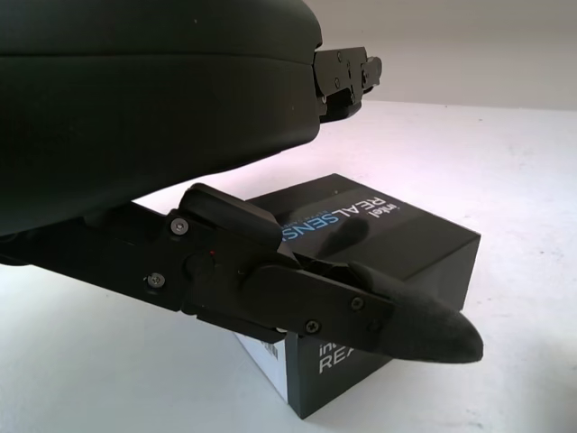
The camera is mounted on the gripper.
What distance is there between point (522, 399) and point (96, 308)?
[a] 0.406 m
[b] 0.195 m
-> b
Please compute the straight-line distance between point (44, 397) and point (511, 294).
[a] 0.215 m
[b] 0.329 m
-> a
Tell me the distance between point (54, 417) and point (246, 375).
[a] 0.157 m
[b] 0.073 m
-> b
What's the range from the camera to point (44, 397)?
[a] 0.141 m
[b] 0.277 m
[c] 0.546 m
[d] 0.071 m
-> a
